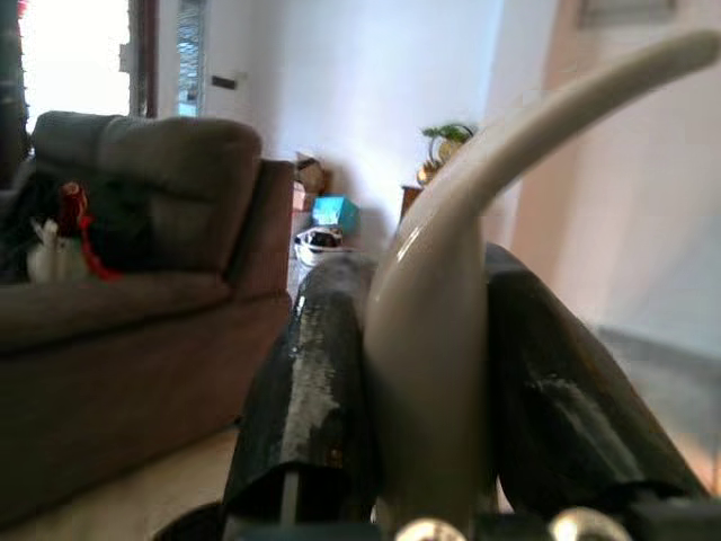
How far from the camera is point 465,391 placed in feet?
0.215

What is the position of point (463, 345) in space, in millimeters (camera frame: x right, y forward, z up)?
(15, 65, -12)

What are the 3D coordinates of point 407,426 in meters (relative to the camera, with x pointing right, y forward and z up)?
(0.007, 0.066, -0.024)

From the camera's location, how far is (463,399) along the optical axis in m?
0.065

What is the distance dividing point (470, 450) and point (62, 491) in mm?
1153

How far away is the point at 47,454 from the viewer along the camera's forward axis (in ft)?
2.882

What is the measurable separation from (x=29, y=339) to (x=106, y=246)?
0.251 m

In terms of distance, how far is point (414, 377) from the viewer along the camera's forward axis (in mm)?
65

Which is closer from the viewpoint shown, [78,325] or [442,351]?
[442,351]

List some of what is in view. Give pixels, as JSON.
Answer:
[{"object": "curved cream dustpan handle", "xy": [450, 227]}]

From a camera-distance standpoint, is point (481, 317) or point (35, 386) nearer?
point (481, 317)

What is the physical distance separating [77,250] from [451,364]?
1.183m

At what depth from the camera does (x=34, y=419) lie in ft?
2.773

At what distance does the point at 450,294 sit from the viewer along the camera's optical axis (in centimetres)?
6.3

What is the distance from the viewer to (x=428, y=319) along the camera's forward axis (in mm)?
64

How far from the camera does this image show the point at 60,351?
0.843 meters

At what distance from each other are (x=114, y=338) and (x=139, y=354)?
65mm
